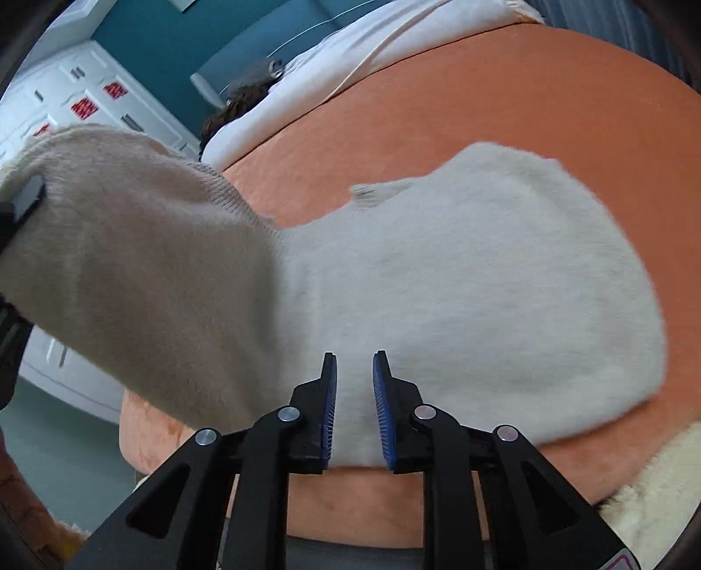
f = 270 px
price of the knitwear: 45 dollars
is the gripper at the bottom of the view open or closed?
it's open, with a gap between its two fingers.
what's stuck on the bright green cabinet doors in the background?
the doors are white, with red decorations
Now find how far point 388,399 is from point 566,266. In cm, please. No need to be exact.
15
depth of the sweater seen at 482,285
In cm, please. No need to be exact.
16
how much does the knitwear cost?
the knitwear costs 45 dollars.
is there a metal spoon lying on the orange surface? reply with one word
no
